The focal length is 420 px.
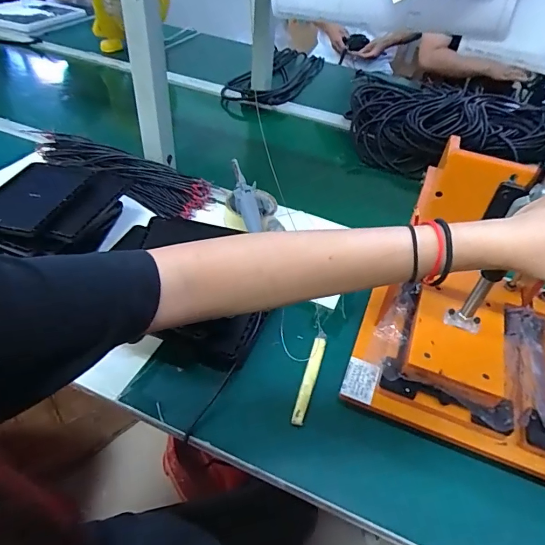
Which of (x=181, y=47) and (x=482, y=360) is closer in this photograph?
(x=482, y=360)

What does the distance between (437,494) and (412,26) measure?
557 millimetres

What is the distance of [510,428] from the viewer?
43.7 centimetres

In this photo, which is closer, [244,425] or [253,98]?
[244,425]

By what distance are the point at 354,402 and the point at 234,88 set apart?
37.10 inches

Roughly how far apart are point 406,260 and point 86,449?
1.081m

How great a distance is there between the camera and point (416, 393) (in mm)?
468

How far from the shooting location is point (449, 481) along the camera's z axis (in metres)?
0.458

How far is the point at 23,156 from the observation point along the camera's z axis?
0.825 m

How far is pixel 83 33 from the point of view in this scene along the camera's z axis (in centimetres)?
143.4

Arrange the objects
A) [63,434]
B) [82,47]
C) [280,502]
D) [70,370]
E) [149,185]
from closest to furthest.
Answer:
[70,370] < [280,502] < [149,185] < [63,434] < [82,47]

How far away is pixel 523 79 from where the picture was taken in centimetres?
153.7

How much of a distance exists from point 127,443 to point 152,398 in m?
0.831

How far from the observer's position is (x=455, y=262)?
0.295m

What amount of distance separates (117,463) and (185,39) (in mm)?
1414

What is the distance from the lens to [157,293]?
296mm

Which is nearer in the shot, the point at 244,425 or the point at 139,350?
the point at 244,425

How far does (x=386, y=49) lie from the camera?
1872 mm

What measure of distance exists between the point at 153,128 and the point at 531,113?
3.078 ft

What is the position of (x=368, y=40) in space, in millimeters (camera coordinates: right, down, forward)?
(419, -1018, 1822)

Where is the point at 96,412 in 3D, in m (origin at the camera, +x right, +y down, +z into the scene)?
(-0.433, 0.345, 1.023)

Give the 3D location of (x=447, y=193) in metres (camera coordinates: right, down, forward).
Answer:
(0.188, -0.085, 0.447)

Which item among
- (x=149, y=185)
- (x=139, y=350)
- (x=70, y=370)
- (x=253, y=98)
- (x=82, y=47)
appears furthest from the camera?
(x=82, y=47)
